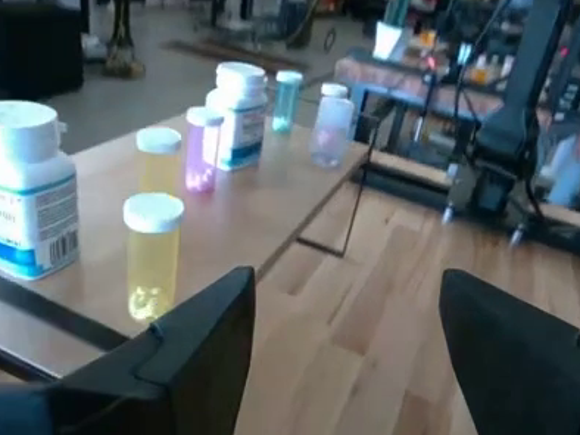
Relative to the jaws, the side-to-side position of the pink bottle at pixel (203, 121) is 9 centimeters left.
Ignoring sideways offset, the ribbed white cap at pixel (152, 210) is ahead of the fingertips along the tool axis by 10 centimeters.
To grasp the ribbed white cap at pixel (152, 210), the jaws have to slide left.
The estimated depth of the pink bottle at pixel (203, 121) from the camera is 34 centimeters.
